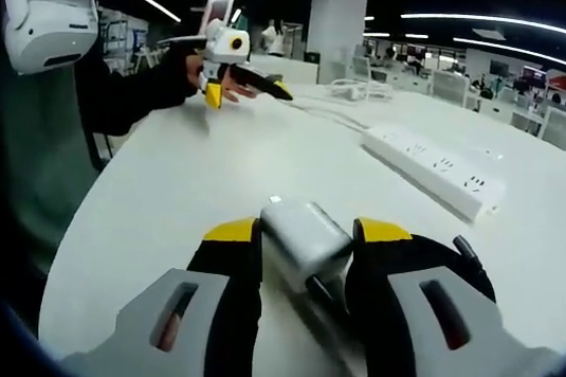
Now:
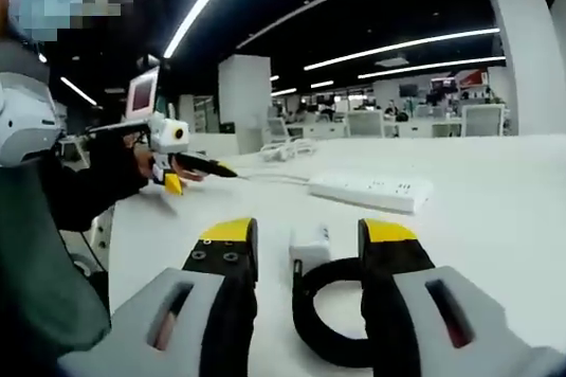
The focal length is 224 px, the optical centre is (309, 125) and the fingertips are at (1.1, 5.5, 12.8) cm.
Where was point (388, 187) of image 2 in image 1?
[457, 175]
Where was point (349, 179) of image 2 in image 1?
[413, 144]
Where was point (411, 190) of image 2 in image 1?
[482, 189]
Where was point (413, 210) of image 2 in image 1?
[474, 217]
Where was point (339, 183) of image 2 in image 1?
[400, 145]
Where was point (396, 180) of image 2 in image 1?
[467, 167]
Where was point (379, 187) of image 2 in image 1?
[445, 170]
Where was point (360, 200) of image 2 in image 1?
[416, 177]
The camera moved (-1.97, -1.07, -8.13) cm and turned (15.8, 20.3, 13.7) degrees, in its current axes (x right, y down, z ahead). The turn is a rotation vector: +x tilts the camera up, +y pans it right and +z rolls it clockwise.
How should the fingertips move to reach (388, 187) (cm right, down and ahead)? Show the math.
Same point in image 1: (457, 175)
Lens distortion: too large to triangulate
Estimated depth ≈ 31.2 cm
Right of the camera ≈ 11.9 cm
Down from the camera ≈ 9.4 cm
From the fingertips = (right, down, depth) - fingertips = (11.9, 9.4, 31.2) - (1.1, 5.5, 12.8) = (10.8, 3.9, 18.4) cm
Between the fingers? no
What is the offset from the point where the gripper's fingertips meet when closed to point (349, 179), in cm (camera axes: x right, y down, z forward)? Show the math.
Same point in image 1: (413, 144)
Lens distortion: too large to triangulate
Estimated depth ≈ 38.2 cm
Right of the camera ≈ 7.1 cm
Down from the camera ≈ 9.5 cm
From the fingertips = (right, down, depth) - fingertips = (7.1, 9.5, 38.2) - (1.1, 5.5, 12.8) = (6.0, 4.0, 25.4) cm
Between the fingers? no
